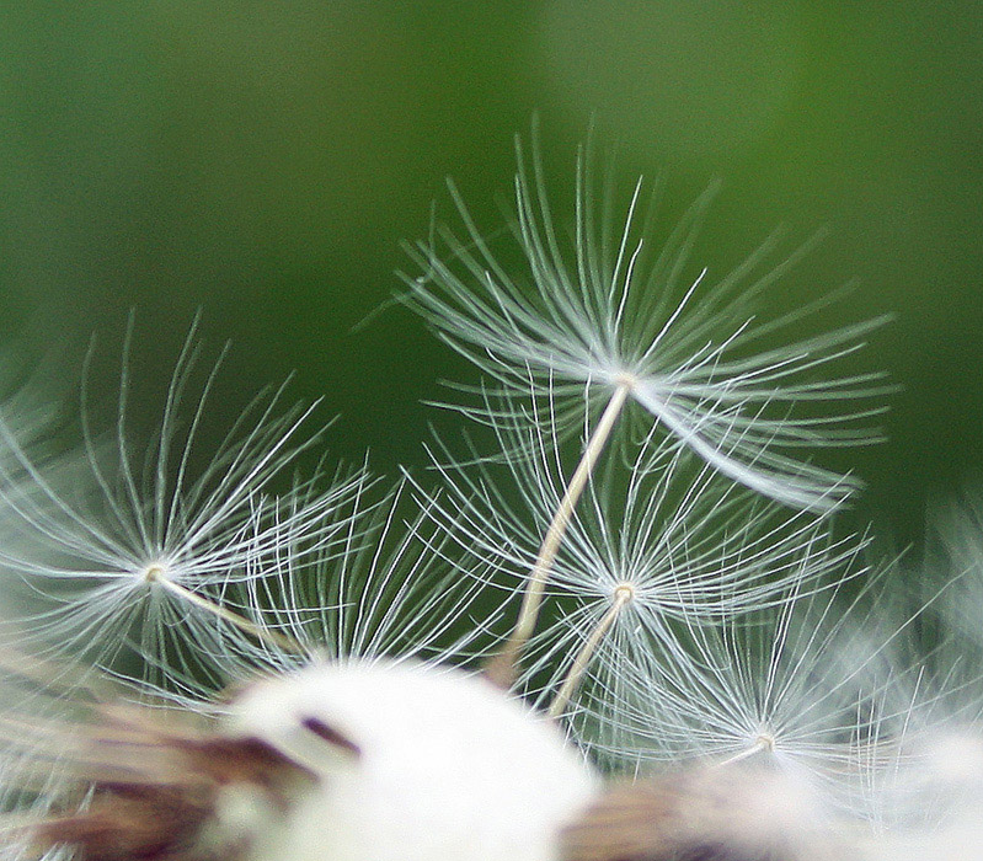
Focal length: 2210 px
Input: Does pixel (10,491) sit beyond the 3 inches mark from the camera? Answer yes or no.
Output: No
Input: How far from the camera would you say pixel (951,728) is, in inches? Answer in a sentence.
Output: That's 2 inches.
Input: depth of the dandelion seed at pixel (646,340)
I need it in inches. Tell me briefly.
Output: Depth: 2 inches.
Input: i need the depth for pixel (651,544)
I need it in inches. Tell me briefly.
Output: Looks like 2 inches.
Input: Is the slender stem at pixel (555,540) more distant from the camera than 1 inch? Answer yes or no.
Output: Yes
